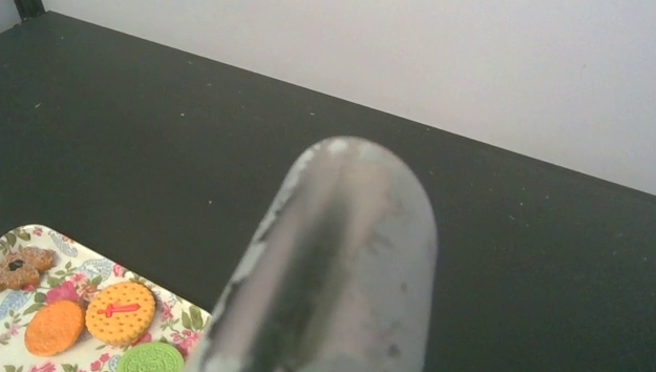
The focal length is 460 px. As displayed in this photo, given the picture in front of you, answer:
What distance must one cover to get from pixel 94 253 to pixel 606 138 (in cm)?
52.9

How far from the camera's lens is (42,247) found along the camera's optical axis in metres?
0.374

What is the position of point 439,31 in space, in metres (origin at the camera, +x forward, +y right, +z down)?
(0.506, 0.123, -0.172)

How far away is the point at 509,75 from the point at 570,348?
0.289 metres

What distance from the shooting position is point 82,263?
14.44 inches

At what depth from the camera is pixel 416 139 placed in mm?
537

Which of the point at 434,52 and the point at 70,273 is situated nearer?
the point at 70,273

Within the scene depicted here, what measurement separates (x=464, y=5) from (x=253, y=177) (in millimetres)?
285

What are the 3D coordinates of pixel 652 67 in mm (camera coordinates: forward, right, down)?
(449, 314, -115)

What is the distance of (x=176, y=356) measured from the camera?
311 mm

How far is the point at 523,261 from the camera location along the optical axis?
0.419 meters

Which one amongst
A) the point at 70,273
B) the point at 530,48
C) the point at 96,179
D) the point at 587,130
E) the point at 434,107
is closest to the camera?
the point at 70,273

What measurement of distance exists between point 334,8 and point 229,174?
23.8cm

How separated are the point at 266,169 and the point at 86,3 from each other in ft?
1.528

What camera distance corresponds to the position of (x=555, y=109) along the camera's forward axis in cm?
51.1

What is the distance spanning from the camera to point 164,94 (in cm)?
56.1

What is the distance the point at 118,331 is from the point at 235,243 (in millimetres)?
121

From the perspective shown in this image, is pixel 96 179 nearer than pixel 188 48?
Yes

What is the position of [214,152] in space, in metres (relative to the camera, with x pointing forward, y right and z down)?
(0.486, -0.123, -0.036)

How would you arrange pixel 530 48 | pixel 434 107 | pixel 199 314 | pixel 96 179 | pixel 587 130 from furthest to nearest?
1. pixel 434 107
2. pixel 587 130
3. pixel 530 48
4. pixel 96 179
5. pixel 199 314

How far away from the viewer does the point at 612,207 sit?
481 millimetres

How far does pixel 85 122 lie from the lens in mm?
506

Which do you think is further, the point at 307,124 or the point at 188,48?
the point at 188,48
